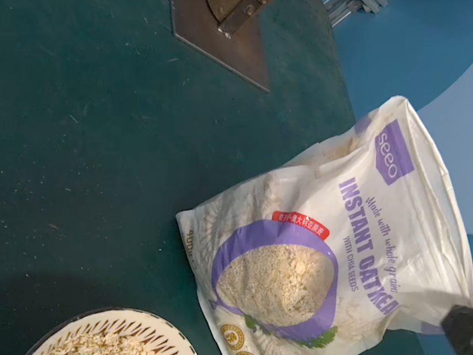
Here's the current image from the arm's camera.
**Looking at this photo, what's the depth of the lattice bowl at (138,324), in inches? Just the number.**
8.6

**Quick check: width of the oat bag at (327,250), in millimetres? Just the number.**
122

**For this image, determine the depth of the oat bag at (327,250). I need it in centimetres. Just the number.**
22.8

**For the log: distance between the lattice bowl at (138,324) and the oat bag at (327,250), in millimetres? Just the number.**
118

